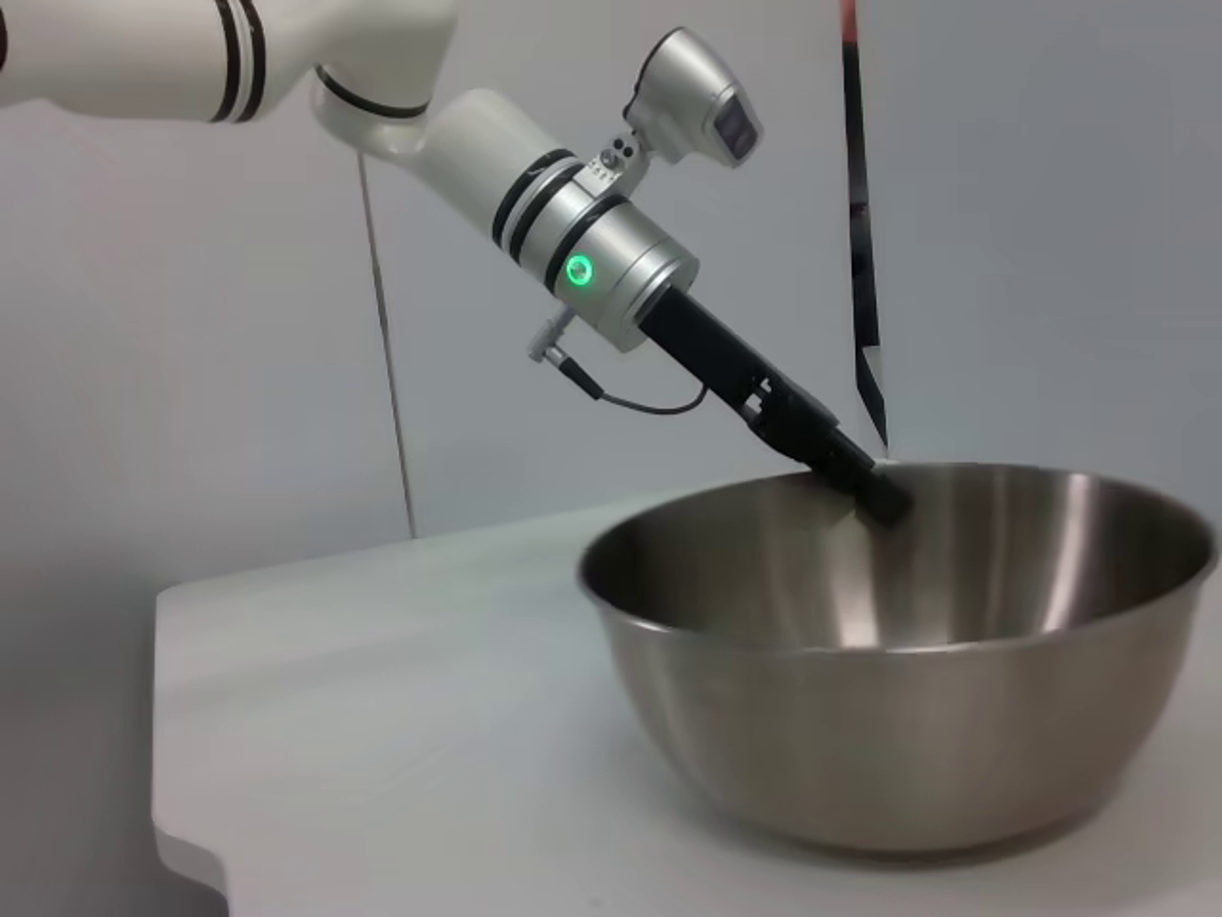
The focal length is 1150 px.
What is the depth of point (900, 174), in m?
0.969
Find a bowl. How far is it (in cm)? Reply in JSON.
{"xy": [944, 682], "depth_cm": 34.9}
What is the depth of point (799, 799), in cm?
38.0
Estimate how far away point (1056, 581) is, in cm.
49.3
